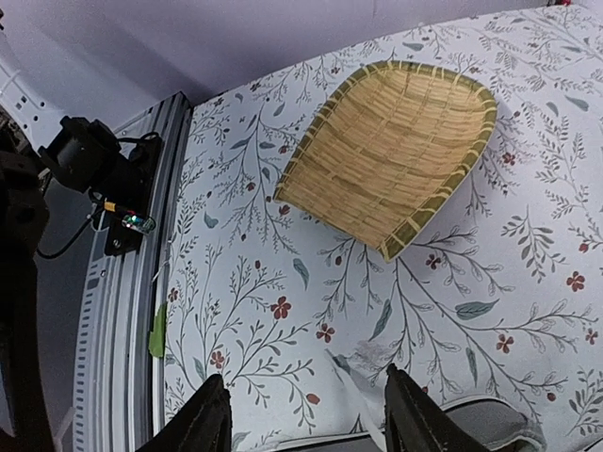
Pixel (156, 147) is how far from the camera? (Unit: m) 0.455 m
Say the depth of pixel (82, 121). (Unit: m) 0.304 m
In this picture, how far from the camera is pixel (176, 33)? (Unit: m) 0.435 m
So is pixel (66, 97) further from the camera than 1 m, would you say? No
